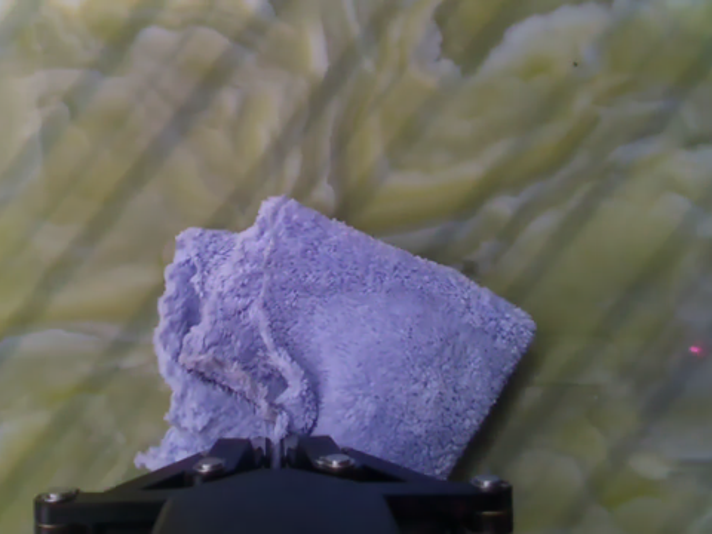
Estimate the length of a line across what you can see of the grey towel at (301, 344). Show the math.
Actual size ~ 12.5 cm
Edges: (159, 324), (508, 375)
Apparent size = sqrt((508 - 159)**2 + (375 - 324)**2) = 353 px
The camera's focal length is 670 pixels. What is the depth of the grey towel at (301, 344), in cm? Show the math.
Distance from the camera = focal length * actual size / apparent size = 670 * 12.5 / 353 = 23.7 cm
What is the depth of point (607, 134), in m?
0.292
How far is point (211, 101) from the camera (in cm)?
28.7
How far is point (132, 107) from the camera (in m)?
0.286
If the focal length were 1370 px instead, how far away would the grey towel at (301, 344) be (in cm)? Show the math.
Distance from the camera = focal length * actual size / apparent size = 1370 * 12.5 / 353 = 48.5 cm
